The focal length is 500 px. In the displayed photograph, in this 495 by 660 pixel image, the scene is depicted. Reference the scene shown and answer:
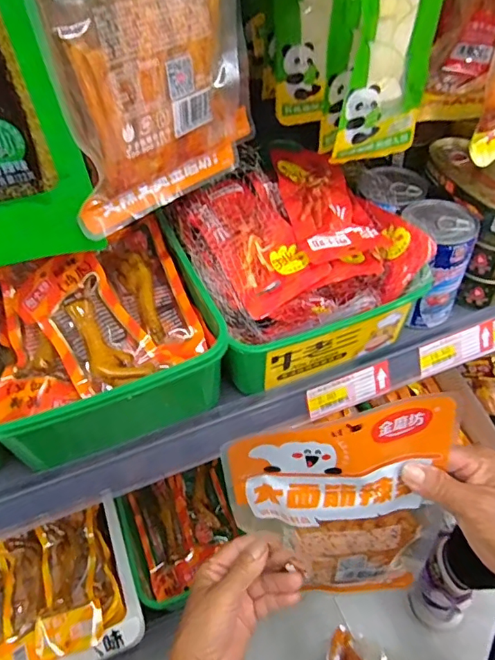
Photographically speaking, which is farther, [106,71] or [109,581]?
[109,581]

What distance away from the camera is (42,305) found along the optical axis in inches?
17.50

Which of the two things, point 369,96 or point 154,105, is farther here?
point 369,96

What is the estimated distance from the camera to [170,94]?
1.139 feet

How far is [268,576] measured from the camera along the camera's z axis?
0.453m

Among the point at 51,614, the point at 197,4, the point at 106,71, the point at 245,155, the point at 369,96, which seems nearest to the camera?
the point at 106,71

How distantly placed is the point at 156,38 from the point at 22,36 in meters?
0.083

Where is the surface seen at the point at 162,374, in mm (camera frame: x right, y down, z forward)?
(-66, 35, 393)

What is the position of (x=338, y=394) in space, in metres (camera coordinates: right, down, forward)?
(0.093, 0.065, 0.513)

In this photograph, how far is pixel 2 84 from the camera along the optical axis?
0.980 ft

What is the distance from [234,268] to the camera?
46.1 cm

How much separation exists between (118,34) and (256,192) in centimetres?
24.9

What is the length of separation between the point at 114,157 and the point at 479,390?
736mm

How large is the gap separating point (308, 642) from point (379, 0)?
0.869 metres

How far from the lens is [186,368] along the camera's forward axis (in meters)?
0.401

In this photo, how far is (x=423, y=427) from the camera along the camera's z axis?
1.179 ft

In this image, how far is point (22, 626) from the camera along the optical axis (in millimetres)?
604

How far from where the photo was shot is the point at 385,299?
1.505 ft

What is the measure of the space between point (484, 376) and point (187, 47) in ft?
2.392

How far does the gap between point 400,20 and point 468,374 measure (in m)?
0.635

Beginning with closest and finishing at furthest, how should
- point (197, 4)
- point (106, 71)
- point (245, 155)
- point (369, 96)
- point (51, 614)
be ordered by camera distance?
point (106, 71), point (197, 4), point (369, 96), point (245, 155), point (51, 614)

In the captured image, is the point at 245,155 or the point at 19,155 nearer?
the point at 19,155

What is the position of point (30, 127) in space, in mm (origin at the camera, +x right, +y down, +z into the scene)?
(-138, -128, 320)
